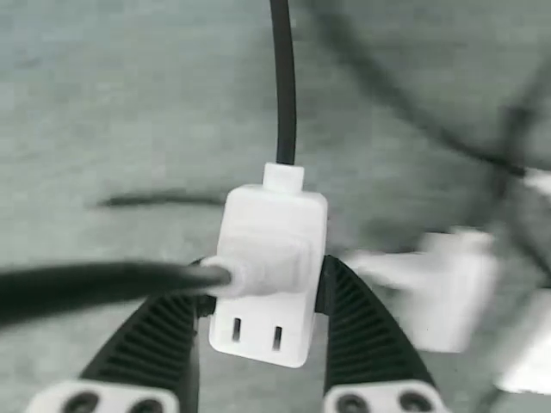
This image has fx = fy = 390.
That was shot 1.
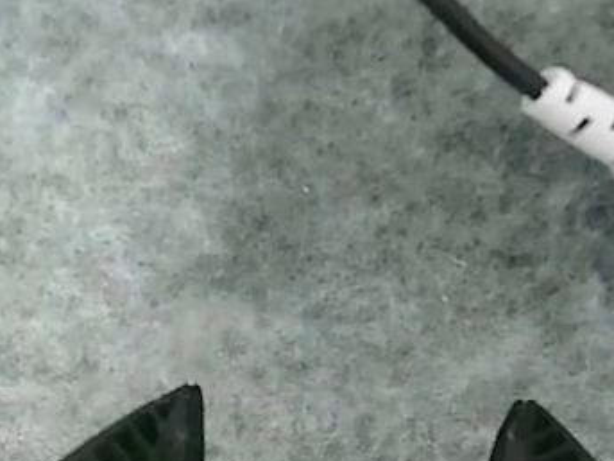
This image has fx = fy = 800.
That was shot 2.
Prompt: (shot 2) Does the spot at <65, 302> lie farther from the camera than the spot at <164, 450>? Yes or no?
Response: yes

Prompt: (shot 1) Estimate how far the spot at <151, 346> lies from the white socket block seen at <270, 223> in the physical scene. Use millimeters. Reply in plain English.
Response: Just about 51 mm.

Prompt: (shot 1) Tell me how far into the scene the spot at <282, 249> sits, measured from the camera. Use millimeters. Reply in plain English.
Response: Approximately 121 mm.

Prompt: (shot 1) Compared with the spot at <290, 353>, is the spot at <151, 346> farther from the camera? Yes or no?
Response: no

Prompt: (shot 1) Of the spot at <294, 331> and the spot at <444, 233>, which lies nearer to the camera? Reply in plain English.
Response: Closer: the spot at <294, 331>

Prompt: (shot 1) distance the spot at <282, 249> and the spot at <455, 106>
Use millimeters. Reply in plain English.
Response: Around 112 mm, point to point.

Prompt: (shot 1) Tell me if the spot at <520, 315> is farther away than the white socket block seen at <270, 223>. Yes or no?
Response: yes

